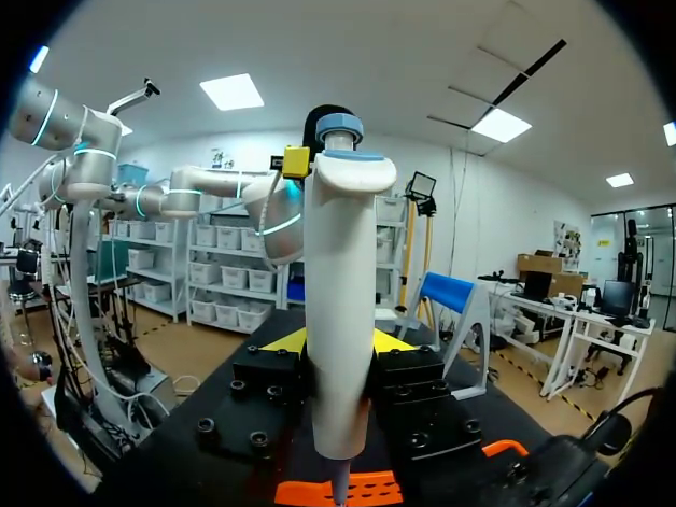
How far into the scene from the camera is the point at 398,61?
4.339 feet

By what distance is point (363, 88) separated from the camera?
1.787 meters

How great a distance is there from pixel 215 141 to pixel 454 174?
3.459m

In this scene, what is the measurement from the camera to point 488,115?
5.607 ft

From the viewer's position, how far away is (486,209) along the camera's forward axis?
2.721 m

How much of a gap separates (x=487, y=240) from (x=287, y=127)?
3.181 m

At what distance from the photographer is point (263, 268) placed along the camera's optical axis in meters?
2.615

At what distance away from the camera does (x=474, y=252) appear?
2.725 meters

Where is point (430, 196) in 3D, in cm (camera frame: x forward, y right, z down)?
(208.6, 91.6, -56.6)

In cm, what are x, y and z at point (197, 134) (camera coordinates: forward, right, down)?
(264.1, -216.7, -181.3)

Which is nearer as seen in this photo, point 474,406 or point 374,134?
point 474,406

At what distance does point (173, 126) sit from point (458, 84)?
3.646 metres

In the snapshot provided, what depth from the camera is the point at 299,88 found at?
1838 mm

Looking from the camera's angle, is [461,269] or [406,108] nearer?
[406,108]

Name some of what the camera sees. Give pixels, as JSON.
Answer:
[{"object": "pipette", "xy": [342, 308]}]

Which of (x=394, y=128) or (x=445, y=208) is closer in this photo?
(x=394, y=128)

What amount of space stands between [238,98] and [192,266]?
76.46 inches

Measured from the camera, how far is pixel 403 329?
0.666 meters
